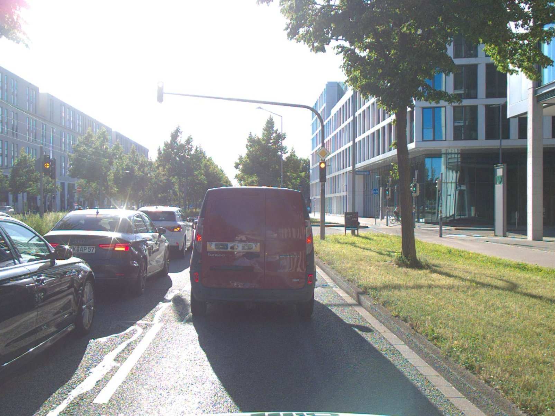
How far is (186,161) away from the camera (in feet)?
220

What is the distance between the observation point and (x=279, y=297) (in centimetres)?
742

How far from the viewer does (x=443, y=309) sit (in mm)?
7803

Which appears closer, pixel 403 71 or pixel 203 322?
pixel 203 322

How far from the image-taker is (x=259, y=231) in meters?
7.43

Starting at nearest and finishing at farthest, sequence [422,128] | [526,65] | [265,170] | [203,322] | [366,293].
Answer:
[203,322], [366,293], [526,65], [422,128], [265,170]

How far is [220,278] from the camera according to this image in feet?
24.6

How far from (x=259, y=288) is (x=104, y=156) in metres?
72.3

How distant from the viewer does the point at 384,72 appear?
1326cm

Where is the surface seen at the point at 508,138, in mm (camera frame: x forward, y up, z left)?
(48542, 5715, -19840)

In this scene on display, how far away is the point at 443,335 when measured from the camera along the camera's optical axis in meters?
6.25

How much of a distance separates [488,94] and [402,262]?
40.0 metres

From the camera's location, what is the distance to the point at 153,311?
799 centimetres

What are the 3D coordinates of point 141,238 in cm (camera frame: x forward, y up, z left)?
(948, -49, 232)

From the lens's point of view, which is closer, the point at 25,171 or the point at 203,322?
the point at 203,322

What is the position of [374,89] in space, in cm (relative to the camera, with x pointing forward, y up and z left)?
(1415, 285, -244)

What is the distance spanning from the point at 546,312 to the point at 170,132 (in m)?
64.1

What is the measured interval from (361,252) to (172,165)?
53.9 m

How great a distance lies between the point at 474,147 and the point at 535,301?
4319 centimetres

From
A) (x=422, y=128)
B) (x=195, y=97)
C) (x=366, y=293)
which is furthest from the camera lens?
(x=422, y=128)

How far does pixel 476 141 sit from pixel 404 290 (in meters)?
42.7

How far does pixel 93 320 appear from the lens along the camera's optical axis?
22.0ft

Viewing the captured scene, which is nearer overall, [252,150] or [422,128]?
[422,128]
